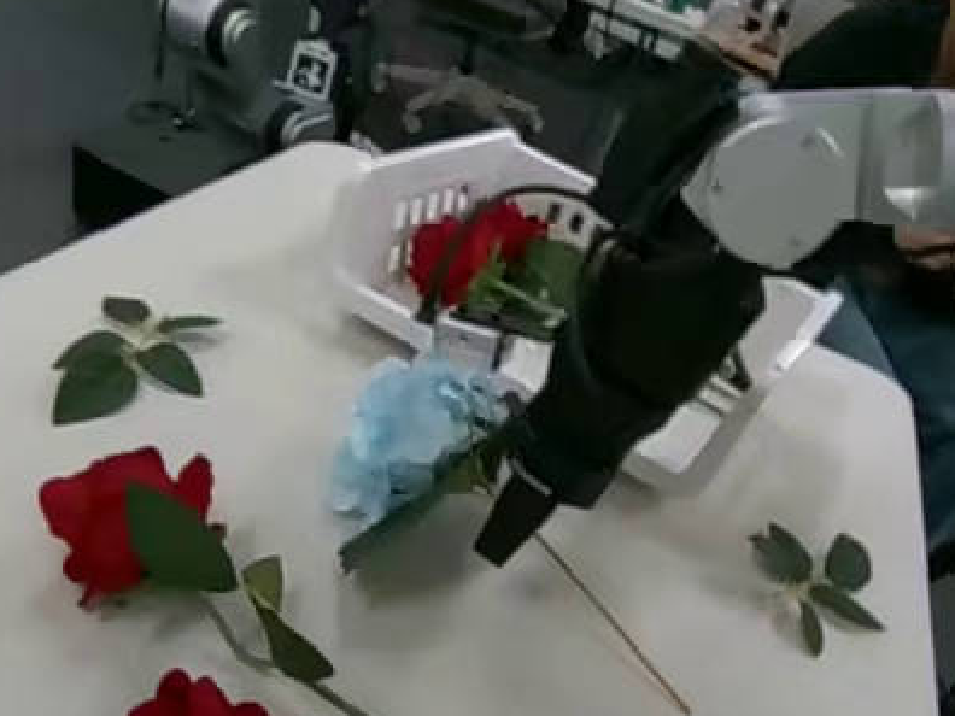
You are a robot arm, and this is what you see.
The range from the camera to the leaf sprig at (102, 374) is 62 cm.
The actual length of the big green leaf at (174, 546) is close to 6 cm.
